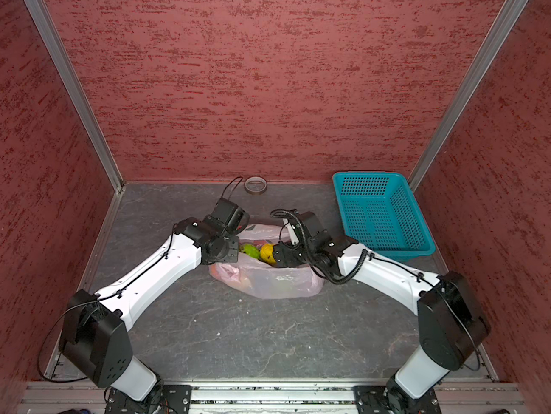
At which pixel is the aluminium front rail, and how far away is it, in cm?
(236, 401), 76.5 cm
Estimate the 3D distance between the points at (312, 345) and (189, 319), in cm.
35.4
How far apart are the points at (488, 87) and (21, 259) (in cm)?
133.8
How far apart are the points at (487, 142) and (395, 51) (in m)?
0.38
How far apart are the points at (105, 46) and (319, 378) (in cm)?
107.5
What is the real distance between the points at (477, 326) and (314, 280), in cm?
35.5
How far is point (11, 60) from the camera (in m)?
0.70
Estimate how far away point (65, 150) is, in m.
0.93
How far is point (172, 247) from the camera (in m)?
0.54
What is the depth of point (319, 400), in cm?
76.6
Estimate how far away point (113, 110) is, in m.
1.02
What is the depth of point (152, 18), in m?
0.81
